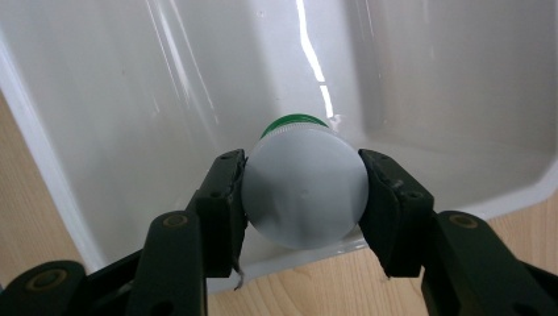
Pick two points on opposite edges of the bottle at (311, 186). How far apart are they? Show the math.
True size ≈ 3.8 cm
Endpoints: (244, 180), (367, 191)
Size in pixels = √((367 − 244)² + (191 − 180)²) = 123 px
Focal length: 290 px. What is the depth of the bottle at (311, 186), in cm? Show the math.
Distance = focal length × true size / size in pixels = 290 × 3.8 / 123 = 9.0 cm
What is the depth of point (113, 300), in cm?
6.0
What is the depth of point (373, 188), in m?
0.09
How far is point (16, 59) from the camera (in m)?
0.09
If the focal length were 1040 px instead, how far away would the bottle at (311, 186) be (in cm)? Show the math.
Distance = focal length × true size / size in pixels = 1040 × 3.8 / 123 = 32.1 cm
